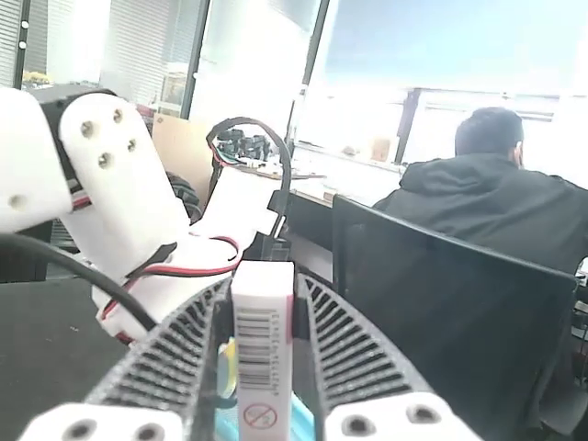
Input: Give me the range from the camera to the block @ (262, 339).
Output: 12.0 centimetres, roughly.
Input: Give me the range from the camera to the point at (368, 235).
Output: 75.8 centimetres, roughly.
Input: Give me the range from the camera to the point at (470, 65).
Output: 190.2 centimetres, roughly.
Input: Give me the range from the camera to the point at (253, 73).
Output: 240.8 centimetres, roughly.
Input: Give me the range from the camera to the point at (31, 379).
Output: 40.4 centimetres, roughly.
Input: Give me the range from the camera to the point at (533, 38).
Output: 174.8 centimetres, roughly.
